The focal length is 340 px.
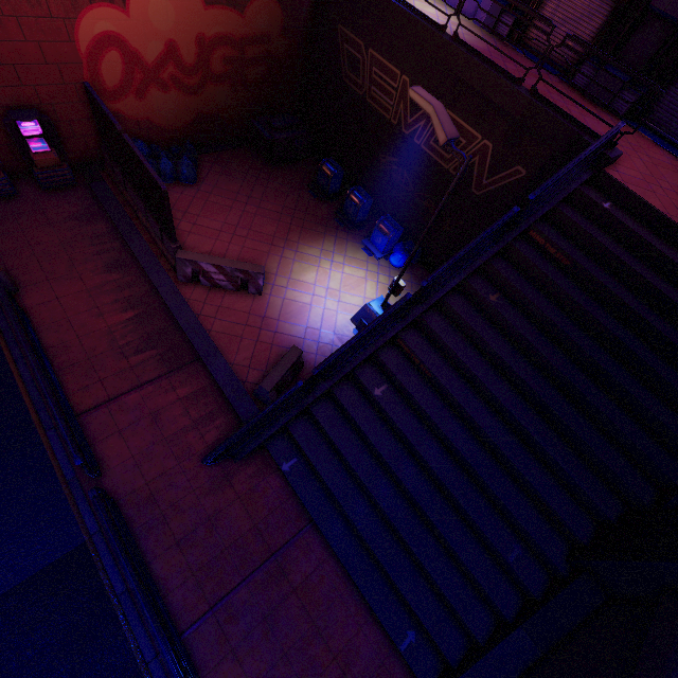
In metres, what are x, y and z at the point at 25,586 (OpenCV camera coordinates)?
(-5.76, 4.55, 6.24)

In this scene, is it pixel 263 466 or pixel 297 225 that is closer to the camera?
pixel 263 466

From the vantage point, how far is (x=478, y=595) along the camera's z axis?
705 cm

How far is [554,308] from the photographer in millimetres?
7930

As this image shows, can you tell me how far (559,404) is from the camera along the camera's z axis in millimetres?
7422

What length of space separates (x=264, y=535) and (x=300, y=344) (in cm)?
496

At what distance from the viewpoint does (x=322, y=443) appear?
8266 mm

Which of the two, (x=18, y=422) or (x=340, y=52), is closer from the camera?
(x=18, y=422)

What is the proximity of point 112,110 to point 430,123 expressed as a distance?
10.4m

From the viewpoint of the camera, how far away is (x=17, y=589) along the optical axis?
6.19m

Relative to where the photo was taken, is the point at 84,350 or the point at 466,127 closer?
the point at 84,350

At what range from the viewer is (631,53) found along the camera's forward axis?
33.9 feet

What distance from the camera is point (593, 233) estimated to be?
8.00 meters

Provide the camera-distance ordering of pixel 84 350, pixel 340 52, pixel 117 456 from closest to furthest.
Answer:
1. pixel 117 456
2. pixel 84 350
3. pixel 340 52

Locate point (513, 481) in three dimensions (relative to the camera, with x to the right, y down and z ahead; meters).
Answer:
(3.80, 3.11, 7.39)

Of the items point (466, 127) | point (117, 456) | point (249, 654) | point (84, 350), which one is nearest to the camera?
point (249, 654)

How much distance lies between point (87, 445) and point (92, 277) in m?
4.87

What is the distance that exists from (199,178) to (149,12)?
4537 mm

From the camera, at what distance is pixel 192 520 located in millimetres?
7230

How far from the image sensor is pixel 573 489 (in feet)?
23.2

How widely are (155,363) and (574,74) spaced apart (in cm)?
1604

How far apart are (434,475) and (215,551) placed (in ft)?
16.1

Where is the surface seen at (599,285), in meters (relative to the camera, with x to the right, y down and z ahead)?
(5.95, -1.22, 7.76)
